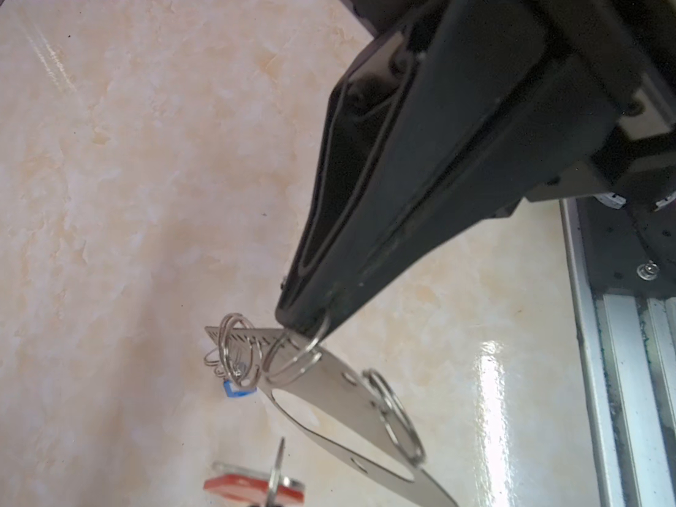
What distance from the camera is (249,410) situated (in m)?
0.30

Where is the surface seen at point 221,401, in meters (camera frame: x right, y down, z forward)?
(-0.093, 0.109, 0.305)

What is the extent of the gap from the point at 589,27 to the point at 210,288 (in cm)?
31.0

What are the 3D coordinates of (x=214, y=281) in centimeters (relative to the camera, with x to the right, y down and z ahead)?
(-11.3, 2.4, 35.5)

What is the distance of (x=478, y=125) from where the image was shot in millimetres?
97

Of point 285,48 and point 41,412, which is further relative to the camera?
point 285,48

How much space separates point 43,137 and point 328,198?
46.7 cm

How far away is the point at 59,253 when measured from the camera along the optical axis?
36.1 cm

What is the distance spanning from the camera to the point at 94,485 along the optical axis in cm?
26.8

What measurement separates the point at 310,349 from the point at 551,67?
0.08 meters

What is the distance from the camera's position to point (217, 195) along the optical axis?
0.40 metres

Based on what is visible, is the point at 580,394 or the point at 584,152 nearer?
the point at 584,152

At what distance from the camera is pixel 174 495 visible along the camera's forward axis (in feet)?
0.89

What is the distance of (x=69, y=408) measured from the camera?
0.29 m

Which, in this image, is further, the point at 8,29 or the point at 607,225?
the point at 8,29

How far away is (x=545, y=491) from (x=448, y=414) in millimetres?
72

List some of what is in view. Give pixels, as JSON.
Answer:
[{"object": "red-tagged key", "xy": [255, 491]}, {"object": "blue tag", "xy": [236, 393]}]

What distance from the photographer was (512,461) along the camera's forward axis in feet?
0.99
